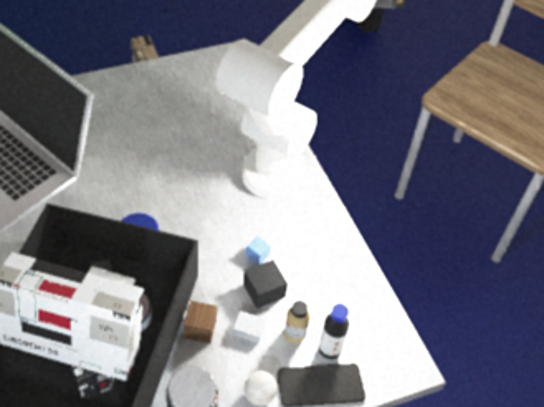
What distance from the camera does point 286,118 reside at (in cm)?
139.0

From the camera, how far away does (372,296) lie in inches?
56.51

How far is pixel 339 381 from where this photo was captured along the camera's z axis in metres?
1.31

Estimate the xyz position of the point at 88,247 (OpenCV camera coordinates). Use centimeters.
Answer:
(-36.5, 8.7, 144.1)

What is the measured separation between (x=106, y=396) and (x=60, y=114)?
59.7cm

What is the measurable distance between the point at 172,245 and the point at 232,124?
433mm

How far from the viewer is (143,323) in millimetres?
1325

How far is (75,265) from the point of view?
55.98 inches

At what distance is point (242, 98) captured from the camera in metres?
1.27

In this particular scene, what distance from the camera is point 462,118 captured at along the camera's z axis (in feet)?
7.30

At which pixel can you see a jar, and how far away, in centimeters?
(192, 401), 116.3 centimeters

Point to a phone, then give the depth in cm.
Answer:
[321, 384], 130.5 cm

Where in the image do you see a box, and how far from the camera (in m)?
(265, 283), 1.375 m

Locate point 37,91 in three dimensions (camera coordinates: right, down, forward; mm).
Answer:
(-504, -239, 1537)

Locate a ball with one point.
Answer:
[260,387]

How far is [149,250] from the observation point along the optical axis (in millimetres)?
1397
